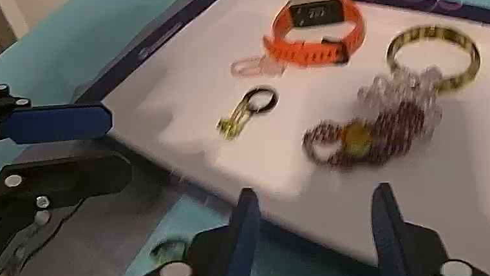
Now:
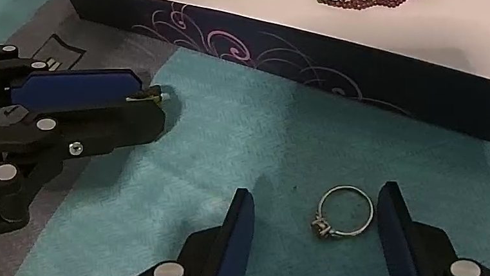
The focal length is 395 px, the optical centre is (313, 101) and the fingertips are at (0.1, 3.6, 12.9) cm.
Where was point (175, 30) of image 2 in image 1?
[177, 185]
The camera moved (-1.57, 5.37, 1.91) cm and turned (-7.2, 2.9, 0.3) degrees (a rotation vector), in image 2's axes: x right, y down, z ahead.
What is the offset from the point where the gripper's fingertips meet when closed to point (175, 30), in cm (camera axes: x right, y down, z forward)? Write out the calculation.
In image 1: (177, 185)
Lens distortion: too large to triangulate
Depth by eye ~ 17.8 cm
Right of the camera ~ -6.6 cm
Down from the camera ~ -3.4 cm
Offset = (right, down, depth) - fingertips = (-6.6, -3.4, 17.8) - (0.1, 3.6, 12.9) = (-6.7, -7.0, 4.9) cm
If I closed now, would that point be between the fingertips? no
